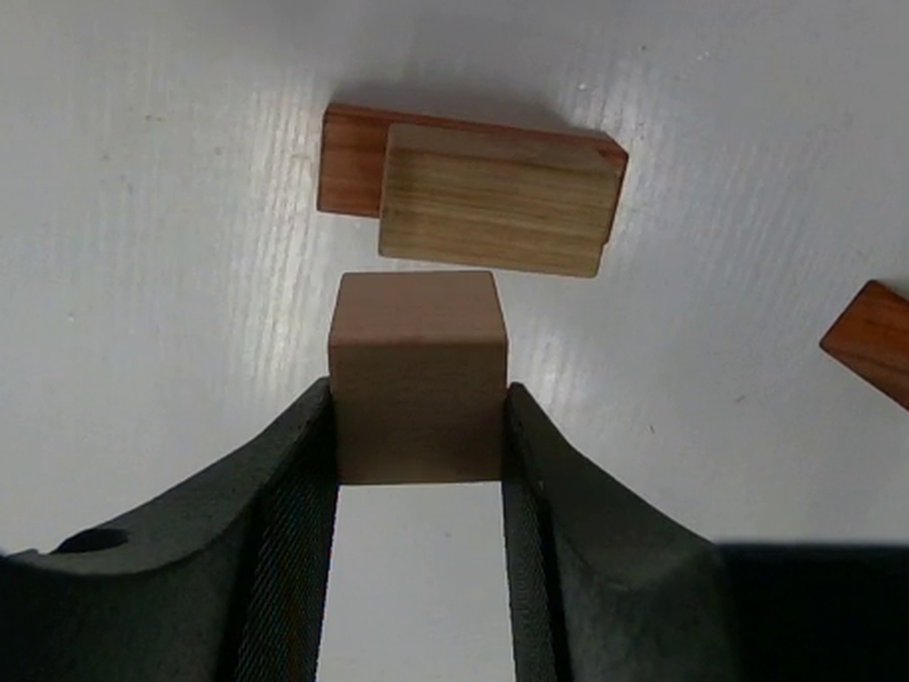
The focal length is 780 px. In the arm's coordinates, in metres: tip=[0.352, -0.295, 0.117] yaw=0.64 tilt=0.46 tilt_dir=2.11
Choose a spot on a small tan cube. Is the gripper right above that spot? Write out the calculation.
Small tan cube: at (418, 342)
Where the gripper would land: (421, 395)
Gap right in the picture ≈ 0.000 m
Gap up in the picture ≈ 0.018 m
Picture right, in the arm's axes = (cos(yaw), sin(yaw)) = (cos(0.64), sin(0.64)) = (0.802, 0.597)
Picture up, in the arm's axes = (-sin(yaw), cos(yaw)) = (-0.597, 0.802)
Move = gap right * picture right + gap up * picture up = 0.000 * (0.802, 0.597) + 0.018 * (-0.597, 0.802) = (-0.011, 0.014) m
Goal = tip + move = (0.352, -0.295) + (-0.011, 0.014) = (0.341, -0.281) m
Length of the move = sqrt((-0.011)^2 + 0.014^2) = 0.018 m
Lined up (within 0.02 m)? 0.018 < 0.02, so yes
